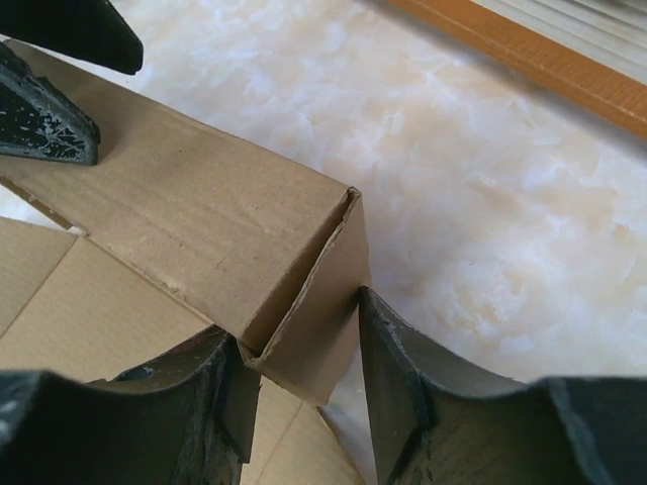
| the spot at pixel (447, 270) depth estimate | 18.6 cm |
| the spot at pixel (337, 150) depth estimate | 22.2 cm |
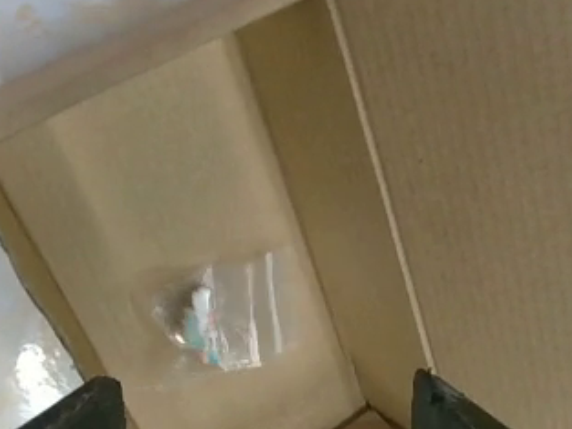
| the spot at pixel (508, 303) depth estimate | 20.8 cm |
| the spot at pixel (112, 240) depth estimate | 25.1 cm |
